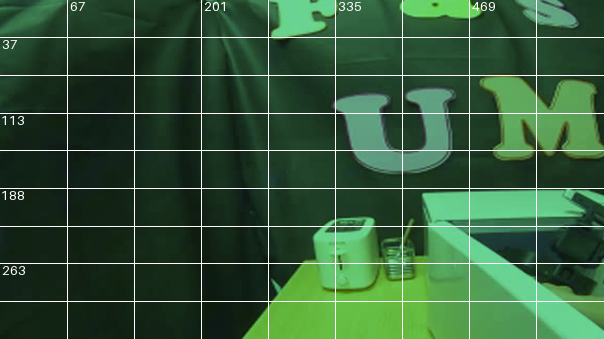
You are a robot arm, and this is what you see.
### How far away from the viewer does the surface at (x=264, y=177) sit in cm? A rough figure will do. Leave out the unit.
96

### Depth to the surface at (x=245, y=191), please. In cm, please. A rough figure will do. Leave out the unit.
99

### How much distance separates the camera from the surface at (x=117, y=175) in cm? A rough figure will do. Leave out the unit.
66

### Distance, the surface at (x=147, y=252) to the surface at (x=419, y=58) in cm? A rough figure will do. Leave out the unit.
86

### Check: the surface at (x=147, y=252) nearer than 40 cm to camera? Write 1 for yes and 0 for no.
0

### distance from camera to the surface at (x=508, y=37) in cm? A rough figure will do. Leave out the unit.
74

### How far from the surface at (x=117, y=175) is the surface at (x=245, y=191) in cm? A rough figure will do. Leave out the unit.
41

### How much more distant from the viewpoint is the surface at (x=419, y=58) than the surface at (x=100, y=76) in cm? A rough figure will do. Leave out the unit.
18

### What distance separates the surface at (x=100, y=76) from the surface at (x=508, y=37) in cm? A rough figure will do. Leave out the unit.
101

